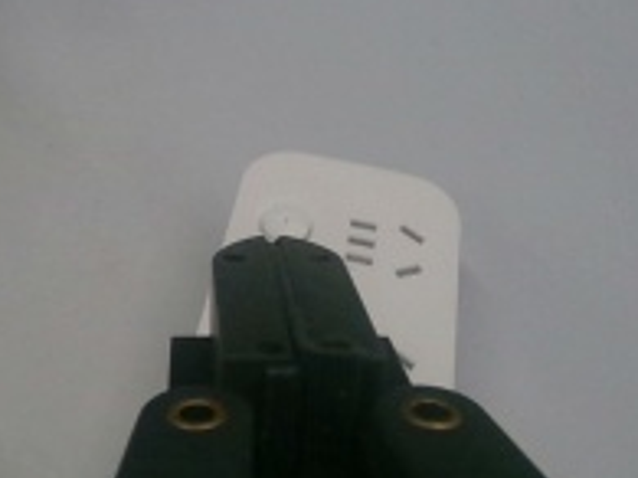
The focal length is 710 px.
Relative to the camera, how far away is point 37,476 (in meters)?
0.180

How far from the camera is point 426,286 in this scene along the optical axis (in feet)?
0.672

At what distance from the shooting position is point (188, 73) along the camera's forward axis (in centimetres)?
29.2

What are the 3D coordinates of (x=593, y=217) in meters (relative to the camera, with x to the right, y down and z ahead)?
(0.098, -0.008, 0.281)

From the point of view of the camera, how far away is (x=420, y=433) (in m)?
0.068

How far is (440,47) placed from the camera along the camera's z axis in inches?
13.07

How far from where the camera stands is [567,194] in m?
0.286

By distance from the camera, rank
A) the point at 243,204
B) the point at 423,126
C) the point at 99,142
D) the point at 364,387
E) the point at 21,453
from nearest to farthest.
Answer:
the point at 364,387
the point at 21,453
the point at 243,204
the point at 99,142
the point at 423,126

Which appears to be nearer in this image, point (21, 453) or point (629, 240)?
point (21, 453)

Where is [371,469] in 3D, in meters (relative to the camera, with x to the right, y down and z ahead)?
(0.005, 0.023, 0.071)

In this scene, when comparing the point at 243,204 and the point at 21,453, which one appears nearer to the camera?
the point at 21,453

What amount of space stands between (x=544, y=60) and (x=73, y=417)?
25.7cm

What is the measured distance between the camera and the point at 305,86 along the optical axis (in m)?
0.300

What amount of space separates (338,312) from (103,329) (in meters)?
0.145

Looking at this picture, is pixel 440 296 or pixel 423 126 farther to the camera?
pixel 423 126

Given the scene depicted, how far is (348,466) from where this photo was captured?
0.077 m

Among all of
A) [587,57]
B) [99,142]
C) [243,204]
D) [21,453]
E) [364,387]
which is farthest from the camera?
[587,57]

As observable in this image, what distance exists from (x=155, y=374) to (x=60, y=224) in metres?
0.066

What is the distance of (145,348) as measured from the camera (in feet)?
0.691

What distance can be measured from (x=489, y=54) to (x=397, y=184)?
135 millimetres

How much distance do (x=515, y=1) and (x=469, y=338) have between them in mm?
199

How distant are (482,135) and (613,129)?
57 mm

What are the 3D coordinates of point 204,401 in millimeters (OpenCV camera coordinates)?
(-12, 16, 71)
